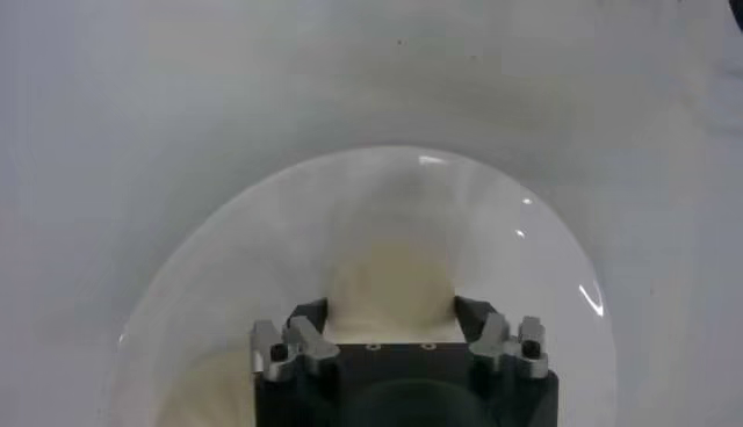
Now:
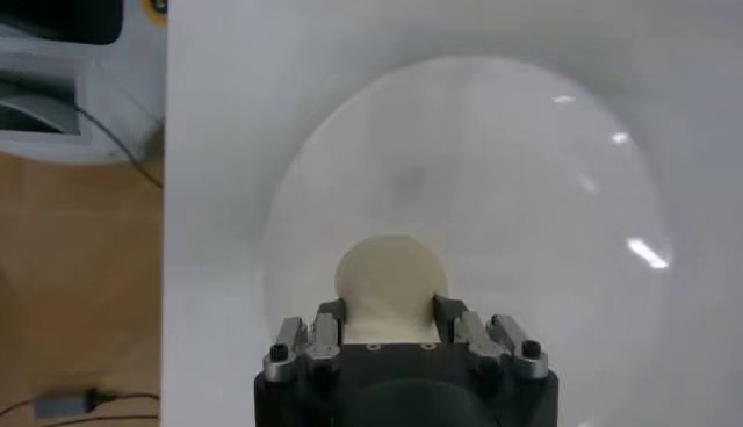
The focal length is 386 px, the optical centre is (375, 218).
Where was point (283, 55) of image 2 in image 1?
[155, 129]
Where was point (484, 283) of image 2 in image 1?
hidden
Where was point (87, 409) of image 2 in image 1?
out of view
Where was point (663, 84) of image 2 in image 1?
[614, 163]
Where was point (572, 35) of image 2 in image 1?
[518, 108]
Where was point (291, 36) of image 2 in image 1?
[167, 105]
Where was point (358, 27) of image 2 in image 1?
[257, 95]
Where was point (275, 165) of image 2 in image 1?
[143, 272]
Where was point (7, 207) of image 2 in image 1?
out of view
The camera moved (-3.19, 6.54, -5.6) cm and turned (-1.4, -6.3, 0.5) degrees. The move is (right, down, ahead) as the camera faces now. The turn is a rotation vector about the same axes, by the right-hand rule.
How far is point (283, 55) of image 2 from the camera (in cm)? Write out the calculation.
In image 1: (155, 129)
Lens distortion: small
With the camera's turn undone = (155, 129) rotated by (1.4, 6.3, -0.5) degrees = (206, 126)
Parallax in x = 206 - 283 = -77 px
Pixels from centre = 206 - 375 = -169 px
Depth = (focal length * move right - pixels from centre * move ahead) / parallax = (386 * (-3.19) - (-169) * (-5.6)) / (-77) = (-1231.34 - 946.4) / (-77) = -2177.74 / (-77) = 28.3 cm
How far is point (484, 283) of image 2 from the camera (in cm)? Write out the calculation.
In image 1: hidden, so can't triangulate
Depth ≈ 31.3 cm
